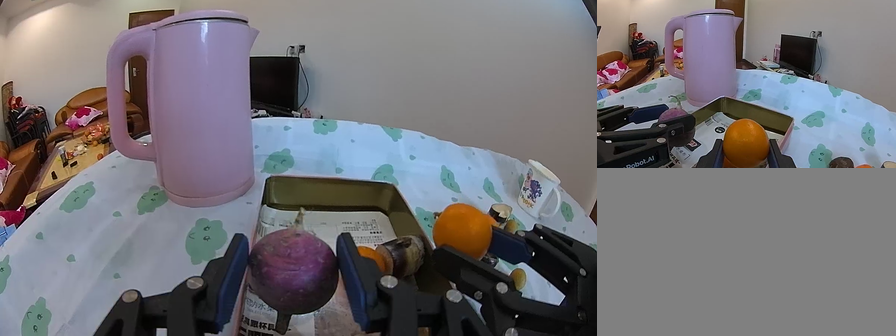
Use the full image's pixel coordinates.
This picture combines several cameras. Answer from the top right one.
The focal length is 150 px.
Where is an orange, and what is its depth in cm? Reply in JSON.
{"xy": [745, 146], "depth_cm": 9.9}
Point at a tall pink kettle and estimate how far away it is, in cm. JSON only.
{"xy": [709, 61], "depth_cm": 31.7}
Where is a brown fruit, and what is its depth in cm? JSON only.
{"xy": [841, 167], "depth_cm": 16.7}
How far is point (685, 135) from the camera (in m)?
0.16
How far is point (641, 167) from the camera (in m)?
0.07
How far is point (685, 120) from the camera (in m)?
0.15
